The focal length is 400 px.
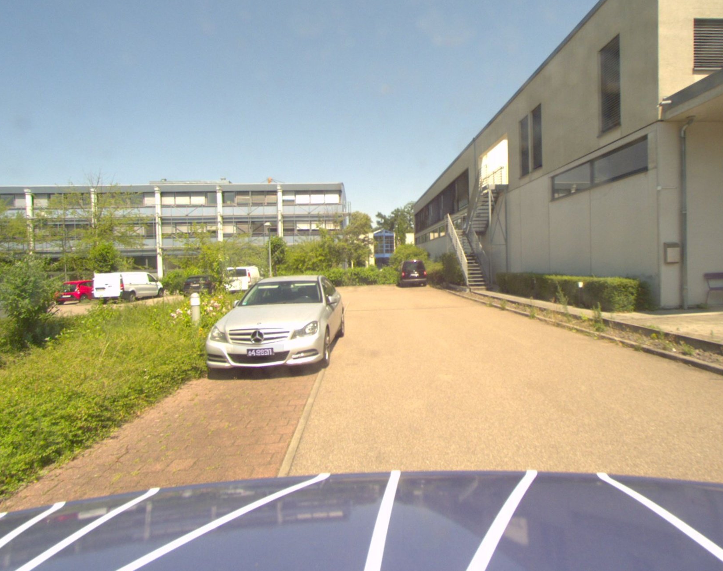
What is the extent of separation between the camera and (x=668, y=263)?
363 inches

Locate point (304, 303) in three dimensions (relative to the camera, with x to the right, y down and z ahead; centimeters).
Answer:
(-107, 34, 808)

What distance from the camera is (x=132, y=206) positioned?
42.2 metres

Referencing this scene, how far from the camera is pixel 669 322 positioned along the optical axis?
8.53m

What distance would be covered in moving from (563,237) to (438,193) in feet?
80.4

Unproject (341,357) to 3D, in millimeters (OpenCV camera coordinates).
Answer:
(-333, 1348, 7762)

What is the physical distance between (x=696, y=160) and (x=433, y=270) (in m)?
18.3

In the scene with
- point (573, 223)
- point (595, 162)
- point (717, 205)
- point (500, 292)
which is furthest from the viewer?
point (500, 292)

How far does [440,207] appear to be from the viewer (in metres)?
37.6

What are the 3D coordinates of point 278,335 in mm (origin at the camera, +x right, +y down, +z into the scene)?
(-1131, 706, 5840)

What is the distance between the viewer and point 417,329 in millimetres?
10455

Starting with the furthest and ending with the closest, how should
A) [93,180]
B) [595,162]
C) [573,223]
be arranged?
[93,180] > [573,223] > [595,162]

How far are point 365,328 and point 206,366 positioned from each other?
18.8ft

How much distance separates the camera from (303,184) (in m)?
41.5

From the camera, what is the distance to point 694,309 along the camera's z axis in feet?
30.7

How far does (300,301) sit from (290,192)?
34.7m

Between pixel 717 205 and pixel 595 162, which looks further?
pixel 595 162

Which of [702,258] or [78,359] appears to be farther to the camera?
[702,258]

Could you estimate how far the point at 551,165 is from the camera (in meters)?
14.7

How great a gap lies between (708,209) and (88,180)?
4001 cm

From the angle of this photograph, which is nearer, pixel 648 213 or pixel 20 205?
pixel 648 213

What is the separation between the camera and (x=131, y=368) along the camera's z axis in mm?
5575

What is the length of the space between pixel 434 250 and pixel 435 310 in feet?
88.1
